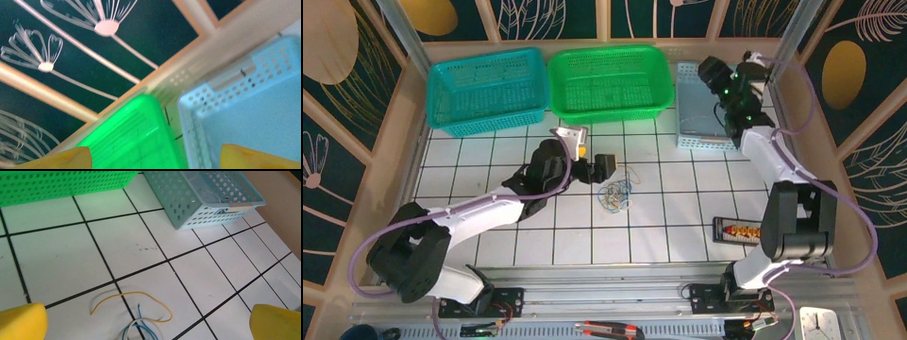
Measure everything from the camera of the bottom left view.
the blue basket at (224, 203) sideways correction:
130 millimeters right.
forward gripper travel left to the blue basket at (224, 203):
266 millimeters.
